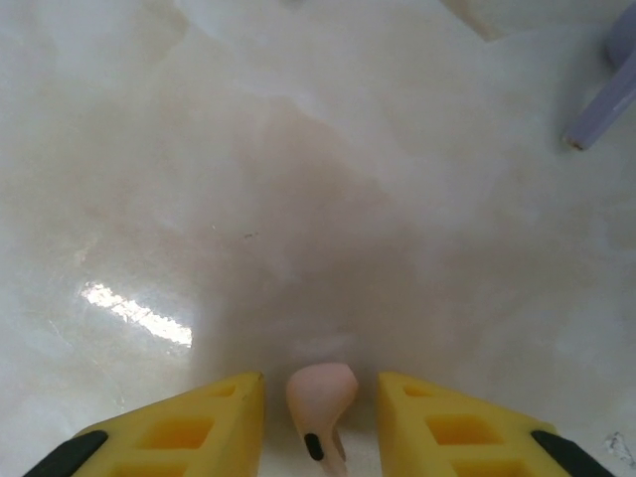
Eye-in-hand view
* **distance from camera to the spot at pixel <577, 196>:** 8.8 centimeters
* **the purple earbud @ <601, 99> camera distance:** 7.9 centimeters
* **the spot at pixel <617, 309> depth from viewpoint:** 9.2 centimeters
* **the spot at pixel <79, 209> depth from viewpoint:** 8.7 centimeters
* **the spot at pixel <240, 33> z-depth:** 8.2 centimeters
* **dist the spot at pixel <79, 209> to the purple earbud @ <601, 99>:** 11.3 centimeters
